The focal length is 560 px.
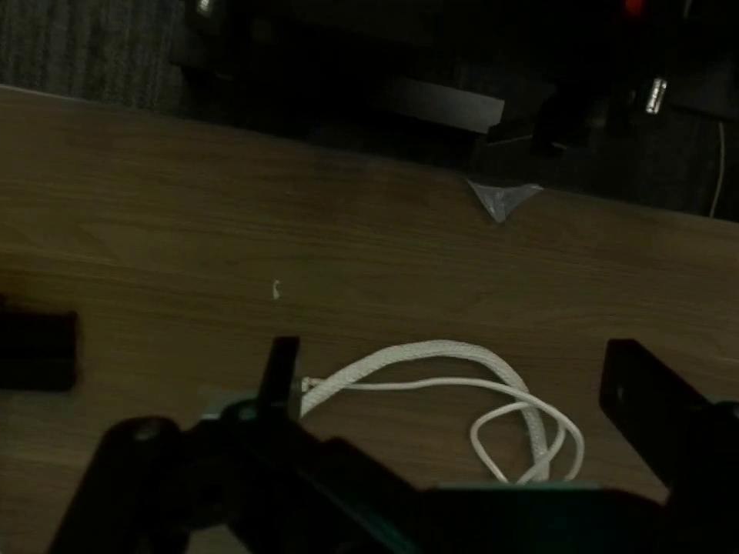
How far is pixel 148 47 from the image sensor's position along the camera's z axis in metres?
1.048

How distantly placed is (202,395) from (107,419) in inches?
3.22

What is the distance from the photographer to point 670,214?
486 millimetres

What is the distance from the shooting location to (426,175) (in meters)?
0.459

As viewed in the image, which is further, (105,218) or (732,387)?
(732,387)

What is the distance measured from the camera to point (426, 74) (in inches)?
43.76

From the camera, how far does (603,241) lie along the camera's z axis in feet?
1.588

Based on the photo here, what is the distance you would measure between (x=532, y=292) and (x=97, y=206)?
1.180 ft

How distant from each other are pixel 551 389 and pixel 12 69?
1.091 metres

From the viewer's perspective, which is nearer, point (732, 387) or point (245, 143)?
point (245, 143)

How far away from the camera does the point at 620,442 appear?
0.518 meters

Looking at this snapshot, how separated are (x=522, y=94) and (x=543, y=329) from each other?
0.793 metres

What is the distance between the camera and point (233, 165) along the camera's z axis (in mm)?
439

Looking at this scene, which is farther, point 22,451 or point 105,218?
point 22,451

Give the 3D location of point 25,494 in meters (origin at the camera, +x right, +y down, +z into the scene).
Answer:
(-0.294, 0.186, 0.472)

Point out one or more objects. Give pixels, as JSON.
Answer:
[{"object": "thick rope", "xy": [444, 350]}]

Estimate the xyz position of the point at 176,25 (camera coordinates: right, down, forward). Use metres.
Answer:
(-0.361, -0.470, 1.044)

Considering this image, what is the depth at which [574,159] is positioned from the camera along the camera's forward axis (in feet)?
4.046
